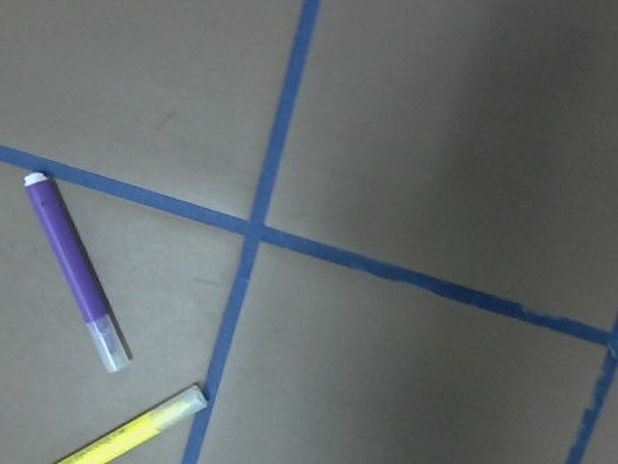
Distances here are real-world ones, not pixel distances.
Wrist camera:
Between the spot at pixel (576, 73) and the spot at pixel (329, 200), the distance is 166 mm.
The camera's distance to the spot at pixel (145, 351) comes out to 416 mm.
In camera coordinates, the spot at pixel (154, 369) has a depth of 417 mm.
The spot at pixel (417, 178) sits 403 mm from the camera.
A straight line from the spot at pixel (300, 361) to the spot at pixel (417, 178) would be 140 mm long.
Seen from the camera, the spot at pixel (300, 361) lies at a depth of 417 mm.
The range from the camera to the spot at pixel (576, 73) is 396 mm.
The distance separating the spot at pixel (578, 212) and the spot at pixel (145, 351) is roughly 291 mm.
